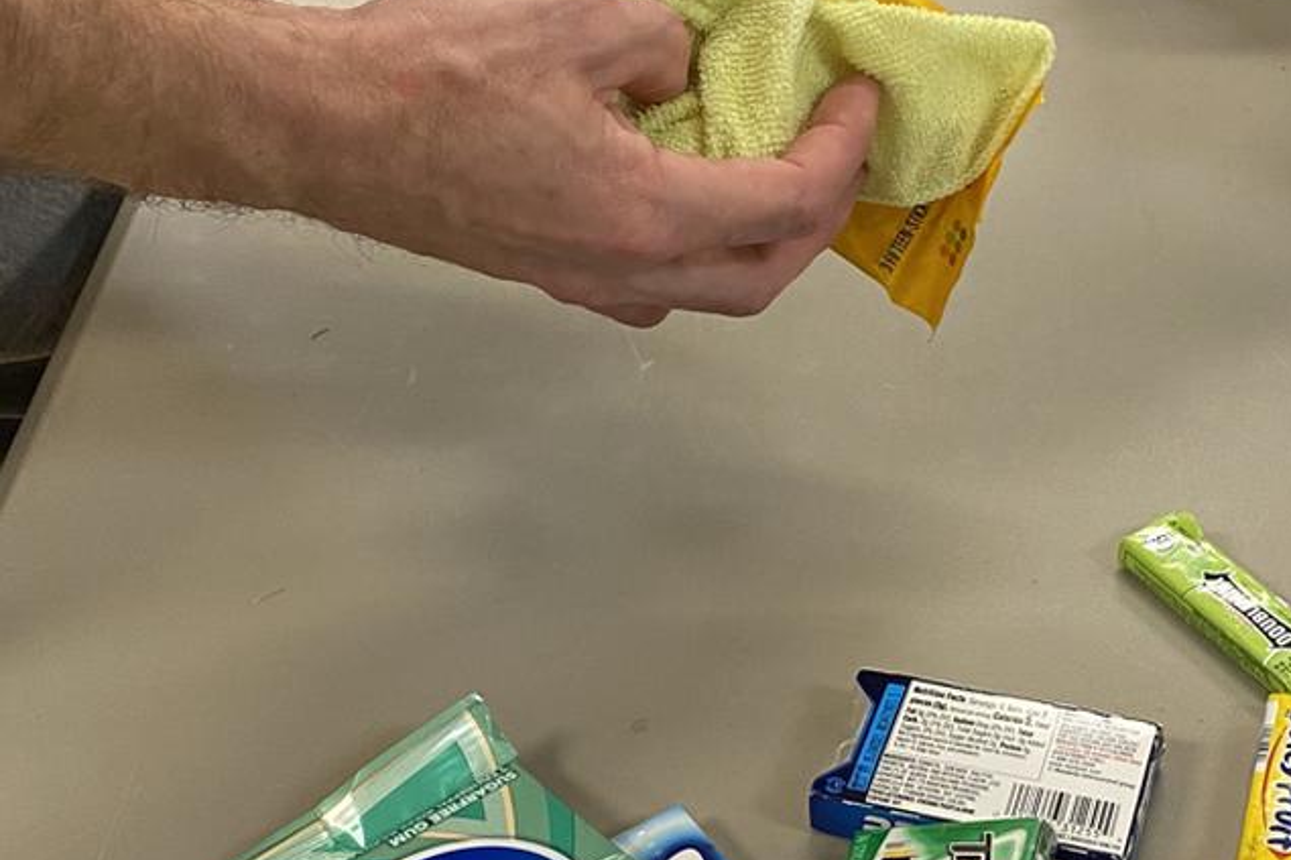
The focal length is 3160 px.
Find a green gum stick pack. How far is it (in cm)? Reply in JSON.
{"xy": [1233, 608], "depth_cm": 84.6}
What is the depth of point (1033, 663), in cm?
84.4
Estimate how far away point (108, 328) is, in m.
0.965
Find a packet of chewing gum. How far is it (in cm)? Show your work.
Location: (997, 771)
Endpoints: (846, 751), (1147, 795)
Apparent size = sqrt((1147 - 846)**2 + (795 - 751)**2) = 304 px
Physical size ~ 7.7 cm
Depth = focal length * physical size / apparent size = 3160 * 7.7 / 304 = 80.0 cm
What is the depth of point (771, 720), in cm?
83.4
